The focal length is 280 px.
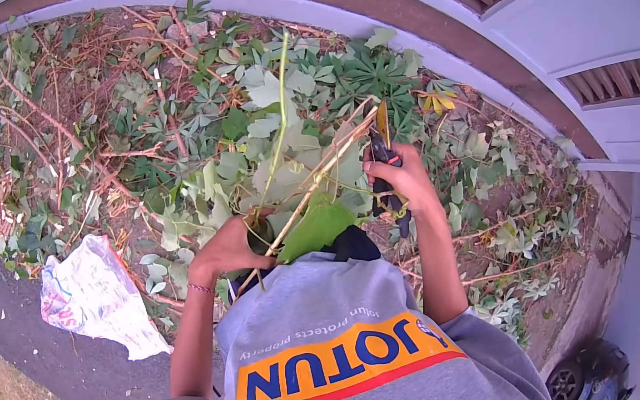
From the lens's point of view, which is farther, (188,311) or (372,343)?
(188,311)

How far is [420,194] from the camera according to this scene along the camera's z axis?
0.336 m

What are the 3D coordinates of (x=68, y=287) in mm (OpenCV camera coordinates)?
(-1413, 475, 1038)

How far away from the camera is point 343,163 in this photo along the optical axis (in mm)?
378

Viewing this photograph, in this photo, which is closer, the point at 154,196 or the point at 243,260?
the point at 243,260

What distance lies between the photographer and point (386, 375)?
0.182 m

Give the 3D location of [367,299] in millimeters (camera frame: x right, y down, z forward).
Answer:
(51, 102, 275)

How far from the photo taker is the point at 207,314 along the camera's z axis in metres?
0.363

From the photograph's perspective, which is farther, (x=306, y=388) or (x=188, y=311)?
(x=188, y=311)

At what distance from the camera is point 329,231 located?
432 millimetres

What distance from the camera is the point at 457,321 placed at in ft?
1.142

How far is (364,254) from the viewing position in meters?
0.439

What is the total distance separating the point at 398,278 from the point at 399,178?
15.1 centimetres

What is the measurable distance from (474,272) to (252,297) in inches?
67.99

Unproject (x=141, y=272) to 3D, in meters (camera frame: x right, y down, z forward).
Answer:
(-0.946, 0.377, 1.237)

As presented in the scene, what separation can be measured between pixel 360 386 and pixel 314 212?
238mm

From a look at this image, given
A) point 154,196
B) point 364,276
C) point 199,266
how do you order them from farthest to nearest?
point 154,196, point 199,266, point 364,276

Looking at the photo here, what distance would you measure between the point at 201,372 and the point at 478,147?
171.8 cm

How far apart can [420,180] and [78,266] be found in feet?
5.312

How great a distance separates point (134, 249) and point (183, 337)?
46.24 inches

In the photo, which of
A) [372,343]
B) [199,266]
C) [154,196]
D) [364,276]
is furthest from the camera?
[154,196]

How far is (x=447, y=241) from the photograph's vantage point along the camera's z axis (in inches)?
13.86

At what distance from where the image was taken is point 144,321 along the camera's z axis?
114.7cm
